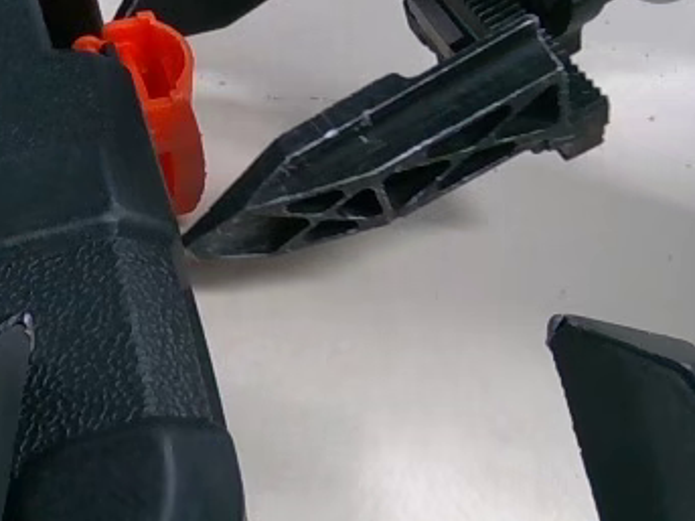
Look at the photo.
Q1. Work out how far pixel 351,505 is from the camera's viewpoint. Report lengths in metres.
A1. ~0.156 m

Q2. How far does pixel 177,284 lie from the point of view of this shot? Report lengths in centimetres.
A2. ~11.2 cm

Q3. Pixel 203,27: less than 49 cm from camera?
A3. yes

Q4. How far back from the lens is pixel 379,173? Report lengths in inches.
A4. ~6.0 in

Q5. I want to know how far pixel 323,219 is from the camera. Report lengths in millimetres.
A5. ~162 mm

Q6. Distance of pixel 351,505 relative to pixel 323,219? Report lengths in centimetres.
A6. ~5.7 cm

